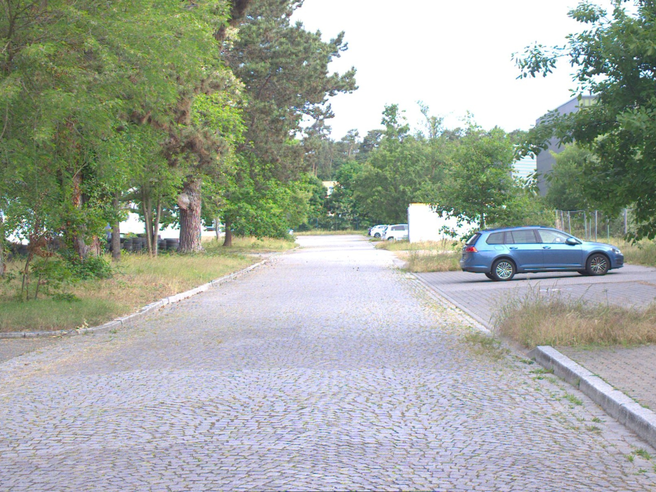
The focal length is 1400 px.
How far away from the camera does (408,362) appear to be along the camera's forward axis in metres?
15.7

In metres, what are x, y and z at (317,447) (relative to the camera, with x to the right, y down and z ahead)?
(-0.07, 1.39, 9.73)

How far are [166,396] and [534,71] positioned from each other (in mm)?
7976

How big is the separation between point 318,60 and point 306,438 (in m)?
45.0

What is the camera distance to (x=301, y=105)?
5442cm

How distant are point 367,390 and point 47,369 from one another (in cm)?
475

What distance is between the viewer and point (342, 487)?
826cm

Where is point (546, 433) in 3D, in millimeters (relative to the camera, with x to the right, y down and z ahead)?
(1639, 1399, 10528)

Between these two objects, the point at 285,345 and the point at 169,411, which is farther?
the point at 285,345

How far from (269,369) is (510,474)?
21.1ft

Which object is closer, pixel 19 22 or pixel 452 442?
pixel 452 442

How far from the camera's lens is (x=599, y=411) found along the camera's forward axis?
11967 mm

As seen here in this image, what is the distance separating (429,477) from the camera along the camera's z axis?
28.6 feet

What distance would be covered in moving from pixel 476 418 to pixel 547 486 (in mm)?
2881

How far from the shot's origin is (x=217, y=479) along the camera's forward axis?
27.9ft

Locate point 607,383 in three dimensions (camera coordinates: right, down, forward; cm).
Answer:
(254, 125, 1280)

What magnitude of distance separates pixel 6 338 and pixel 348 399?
9.84 m

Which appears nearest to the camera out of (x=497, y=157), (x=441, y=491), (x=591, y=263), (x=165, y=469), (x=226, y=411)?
(x=441, y=491)

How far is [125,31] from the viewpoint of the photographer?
22468 millimetres

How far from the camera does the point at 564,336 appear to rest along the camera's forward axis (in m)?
16.7

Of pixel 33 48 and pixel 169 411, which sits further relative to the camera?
pixel 33 48

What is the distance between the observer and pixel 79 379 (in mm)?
14513

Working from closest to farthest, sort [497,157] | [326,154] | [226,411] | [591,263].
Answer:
[226,411] → [591,263] → [497,157] → [326,154]
